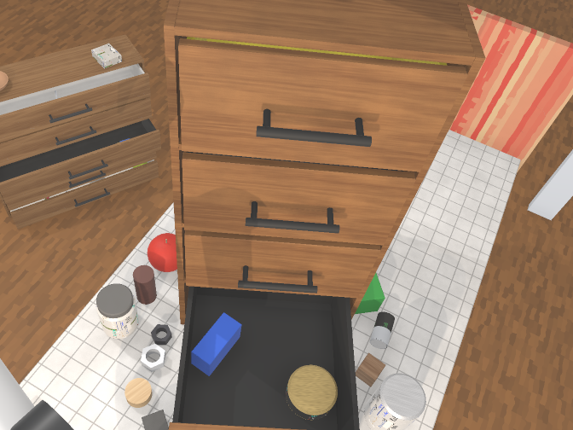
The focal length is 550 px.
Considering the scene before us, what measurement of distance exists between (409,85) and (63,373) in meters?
0.744

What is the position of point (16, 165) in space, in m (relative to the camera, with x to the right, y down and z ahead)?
(-1.027, -0.190, 2.040)

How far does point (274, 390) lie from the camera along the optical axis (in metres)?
0.939

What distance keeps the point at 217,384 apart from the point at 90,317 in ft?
0.874

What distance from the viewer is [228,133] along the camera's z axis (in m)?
0.593

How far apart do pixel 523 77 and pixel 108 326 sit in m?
1.016

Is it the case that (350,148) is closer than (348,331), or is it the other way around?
(350,148)

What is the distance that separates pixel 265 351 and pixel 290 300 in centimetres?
11.4

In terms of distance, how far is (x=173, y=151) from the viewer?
0.632 meters

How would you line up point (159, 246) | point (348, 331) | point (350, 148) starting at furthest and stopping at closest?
point (159, 246), point (348, 331), point (350, 148)

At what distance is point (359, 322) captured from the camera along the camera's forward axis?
105.3 cm

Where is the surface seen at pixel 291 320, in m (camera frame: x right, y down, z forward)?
(0.009, 0.197, 1.022)

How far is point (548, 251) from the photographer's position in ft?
8.004

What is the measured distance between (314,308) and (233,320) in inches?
6.88

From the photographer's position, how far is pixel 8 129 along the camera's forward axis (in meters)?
1.784

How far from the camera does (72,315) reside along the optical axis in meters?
1.966

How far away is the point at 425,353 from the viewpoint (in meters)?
1.033

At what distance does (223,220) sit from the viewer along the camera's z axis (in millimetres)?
722

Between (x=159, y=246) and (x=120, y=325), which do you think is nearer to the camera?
(x=120, y=325)

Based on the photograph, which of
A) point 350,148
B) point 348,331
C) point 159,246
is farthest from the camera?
point 159,246

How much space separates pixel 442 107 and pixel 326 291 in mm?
398

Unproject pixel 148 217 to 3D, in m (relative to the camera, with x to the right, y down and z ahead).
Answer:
(-0.577, 0.012, 2.265)
